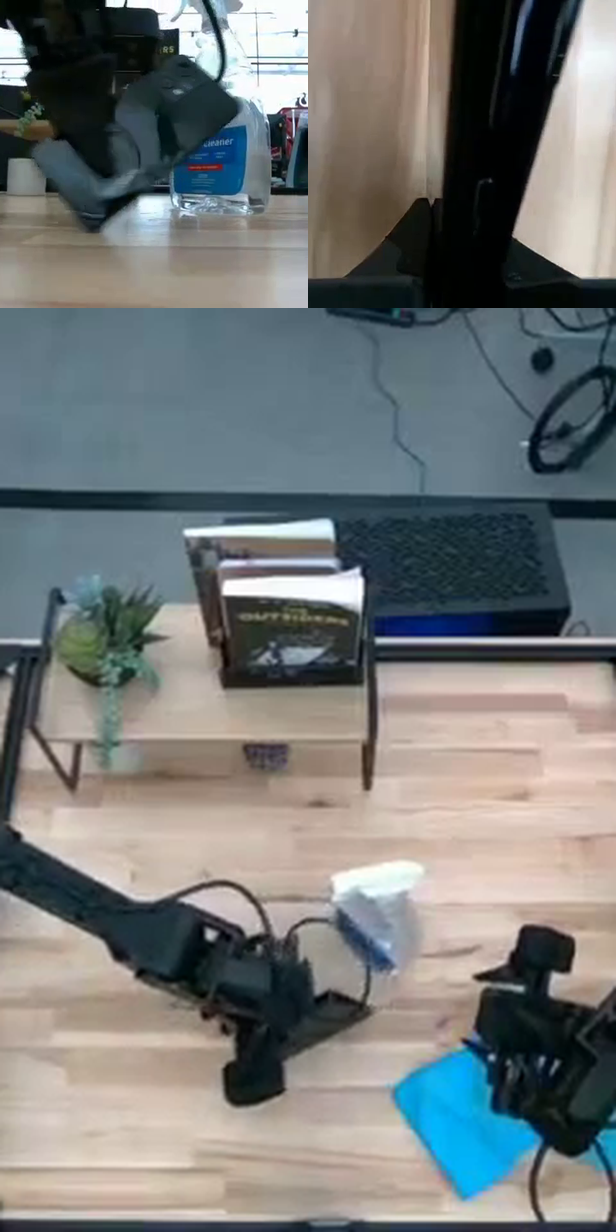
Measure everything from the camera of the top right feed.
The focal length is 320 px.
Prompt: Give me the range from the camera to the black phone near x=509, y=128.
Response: Roughly 5.6 cm.

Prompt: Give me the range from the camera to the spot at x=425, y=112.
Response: Roughly 13.7 cm.

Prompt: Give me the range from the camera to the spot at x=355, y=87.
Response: Roughly 12.5 cm.

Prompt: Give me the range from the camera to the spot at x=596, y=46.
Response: Roughly 18.1 cm.

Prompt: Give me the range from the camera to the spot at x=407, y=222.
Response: Roughly 8.4 cm.

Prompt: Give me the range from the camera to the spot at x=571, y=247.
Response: Roughly 16.9 cm.

